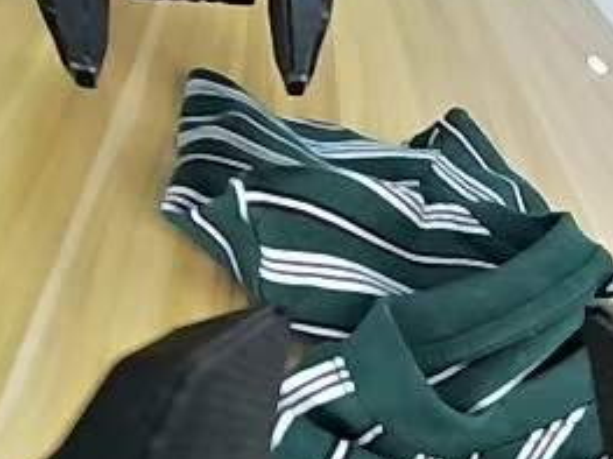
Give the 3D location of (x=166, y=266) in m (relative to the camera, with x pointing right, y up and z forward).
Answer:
(-0.048, -0.013, 0.250)

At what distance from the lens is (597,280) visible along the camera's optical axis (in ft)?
0.991

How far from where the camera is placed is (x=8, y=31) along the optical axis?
0.977 ft

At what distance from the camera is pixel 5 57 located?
287 mm

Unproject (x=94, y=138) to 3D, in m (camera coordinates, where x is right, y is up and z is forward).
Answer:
(-0.079, 0.034, 0.279)

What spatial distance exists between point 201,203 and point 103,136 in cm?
5.1

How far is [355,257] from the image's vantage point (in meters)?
0.273

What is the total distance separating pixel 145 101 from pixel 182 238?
7.6cm

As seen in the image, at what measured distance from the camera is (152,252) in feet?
0.827

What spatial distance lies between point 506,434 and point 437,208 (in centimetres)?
11.4

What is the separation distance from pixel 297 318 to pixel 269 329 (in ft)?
0.517

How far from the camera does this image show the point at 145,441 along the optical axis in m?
0.067

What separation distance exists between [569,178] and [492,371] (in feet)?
0.925

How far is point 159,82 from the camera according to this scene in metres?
0.325

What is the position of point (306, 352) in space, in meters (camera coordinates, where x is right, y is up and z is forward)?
(0.000, -0.042, 0.239)

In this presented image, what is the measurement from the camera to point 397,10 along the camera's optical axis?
550 mm

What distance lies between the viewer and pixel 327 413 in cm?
22.2

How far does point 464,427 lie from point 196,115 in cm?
16.3

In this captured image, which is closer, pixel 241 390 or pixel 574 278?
pixel 241 390
